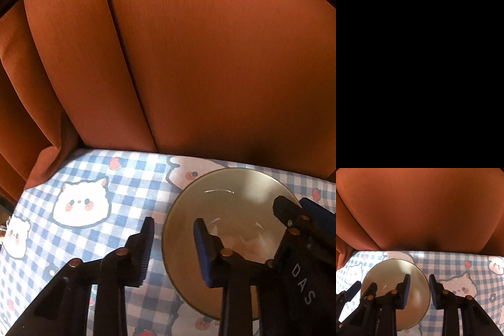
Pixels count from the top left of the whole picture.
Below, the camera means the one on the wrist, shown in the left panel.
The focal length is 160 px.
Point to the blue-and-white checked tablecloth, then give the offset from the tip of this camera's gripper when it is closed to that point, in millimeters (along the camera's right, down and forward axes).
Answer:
[88,176], offset (-136, -33, 114)

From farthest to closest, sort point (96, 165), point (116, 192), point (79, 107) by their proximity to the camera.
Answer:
point (96, 165) → point (116, 192) → point (79, 107)

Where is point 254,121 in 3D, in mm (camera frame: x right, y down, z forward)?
(111, -62, 179)

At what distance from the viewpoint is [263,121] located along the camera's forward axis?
17.5cm

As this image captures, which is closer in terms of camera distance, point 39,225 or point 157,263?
point 157,263

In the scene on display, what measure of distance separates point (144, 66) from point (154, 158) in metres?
0.144

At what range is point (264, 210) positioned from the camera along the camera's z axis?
0.152 m

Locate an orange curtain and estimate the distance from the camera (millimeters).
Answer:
(196, 77), 150 millimeters

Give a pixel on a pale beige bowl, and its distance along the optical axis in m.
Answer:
(233,206), 0.162 m

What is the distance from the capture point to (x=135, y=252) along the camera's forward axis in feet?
0.256

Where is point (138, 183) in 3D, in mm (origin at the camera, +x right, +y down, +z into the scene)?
(-43, 22, 228)

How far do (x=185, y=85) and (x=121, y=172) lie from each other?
0.158 metres

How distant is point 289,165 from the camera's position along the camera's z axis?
0.221m

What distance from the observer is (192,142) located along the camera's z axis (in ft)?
0.771

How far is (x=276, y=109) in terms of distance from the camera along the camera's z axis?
0.155 metres

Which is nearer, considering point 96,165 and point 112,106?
point 112,106

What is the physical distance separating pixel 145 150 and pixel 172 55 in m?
0.163

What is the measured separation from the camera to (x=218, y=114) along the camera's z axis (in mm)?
186

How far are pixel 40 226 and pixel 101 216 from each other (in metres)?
0.119

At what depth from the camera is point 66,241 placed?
0.170 metres
